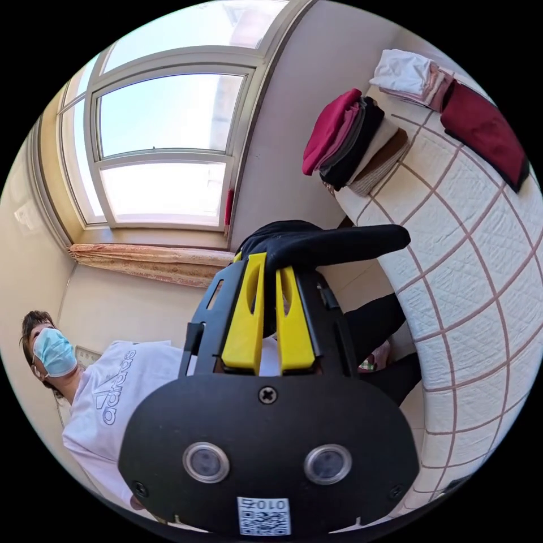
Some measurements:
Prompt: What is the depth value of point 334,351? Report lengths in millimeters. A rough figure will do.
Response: 63mm.

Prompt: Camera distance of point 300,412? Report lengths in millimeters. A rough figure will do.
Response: 40mm.

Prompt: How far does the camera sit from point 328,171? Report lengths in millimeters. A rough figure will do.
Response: 471mm.

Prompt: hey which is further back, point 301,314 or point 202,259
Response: Point 202,259.

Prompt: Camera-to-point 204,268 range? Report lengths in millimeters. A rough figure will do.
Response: 1213mm.

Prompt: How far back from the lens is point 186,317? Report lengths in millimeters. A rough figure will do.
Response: 1177mm.

